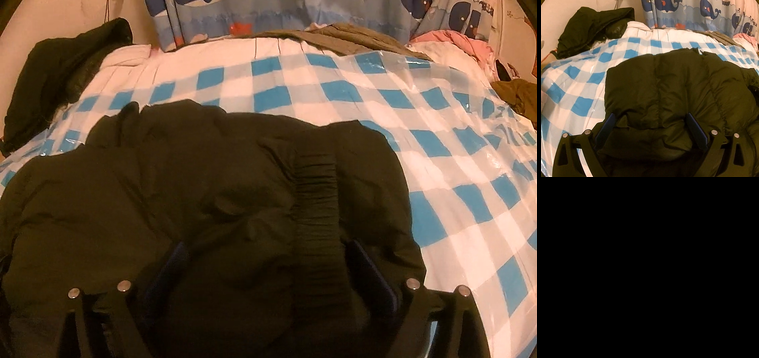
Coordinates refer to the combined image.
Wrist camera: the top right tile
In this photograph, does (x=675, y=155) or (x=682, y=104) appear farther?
(x=682, y=104)

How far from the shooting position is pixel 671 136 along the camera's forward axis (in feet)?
0.314

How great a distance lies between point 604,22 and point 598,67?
344 millimetres

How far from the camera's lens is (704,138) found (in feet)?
0.208

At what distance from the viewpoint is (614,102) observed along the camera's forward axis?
12.5 cm

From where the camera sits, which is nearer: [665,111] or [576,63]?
[665,111]

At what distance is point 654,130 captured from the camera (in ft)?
0.352

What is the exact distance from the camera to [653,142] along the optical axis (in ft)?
0.314

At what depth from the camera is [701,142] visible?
2.62 inches

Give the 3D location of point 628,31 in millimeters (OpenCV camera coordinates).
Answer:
(-121, -313, 425)

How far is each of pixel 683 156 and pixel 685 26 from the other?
2.919 feet

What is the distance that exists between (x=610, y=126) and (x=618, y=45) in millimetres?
356

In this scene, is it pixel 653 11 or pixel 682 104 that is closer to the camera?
pixel 682 104

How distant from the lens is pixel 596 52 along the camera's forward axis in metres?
0.352

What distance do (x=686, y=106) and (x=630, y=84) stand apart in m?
0.091

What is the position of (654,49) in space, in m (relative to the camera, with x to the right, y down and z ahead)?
(0.021, -0.168, 0.368)

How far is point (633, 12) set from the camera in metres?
0.497
